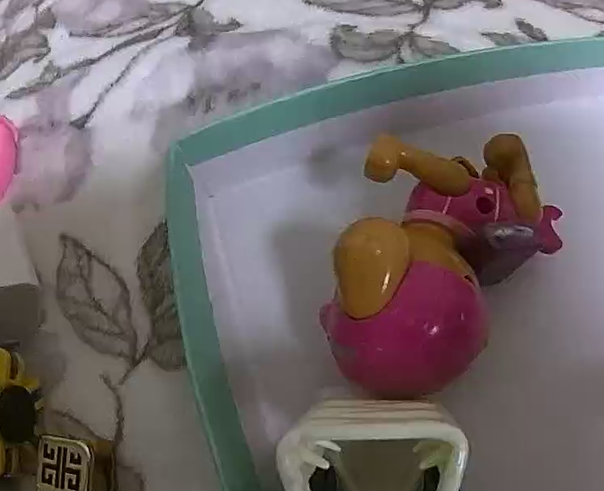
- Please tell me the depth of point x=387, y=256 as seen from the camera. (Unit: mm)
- 101 mm from the camera.
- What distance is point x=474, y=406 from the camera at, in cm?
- It's 12.1 cm away.
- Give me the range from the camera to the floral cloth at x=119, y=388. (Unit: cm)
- About 14.0 cm from the camera.
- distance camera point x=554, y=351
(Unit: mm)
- I'd estimate 124 mm.
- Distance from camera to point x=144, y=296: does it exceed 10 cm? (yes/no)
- yes
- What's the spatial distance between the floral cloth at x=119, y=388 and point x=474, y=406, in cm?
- Roughly 10.4 cm in a straight line.
